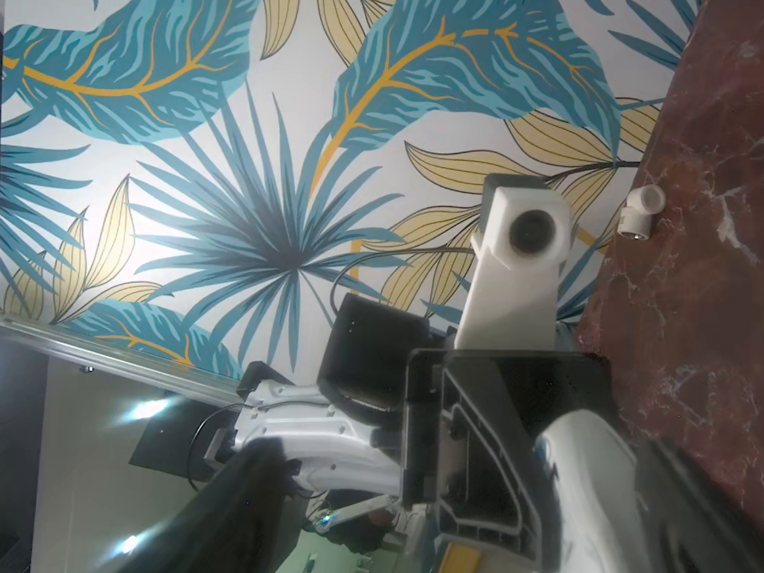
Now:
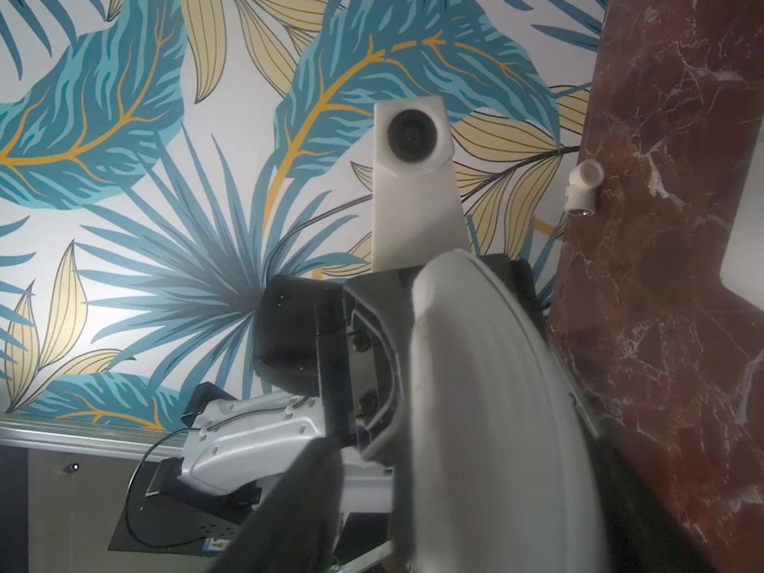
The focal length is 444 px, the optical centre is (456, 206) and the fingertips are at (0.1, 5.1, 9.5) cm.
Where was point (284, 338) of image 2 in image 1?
[352, 363]
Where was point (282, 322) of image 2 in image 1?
[352, 348]
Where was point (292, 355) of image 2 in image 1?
[356, 380]
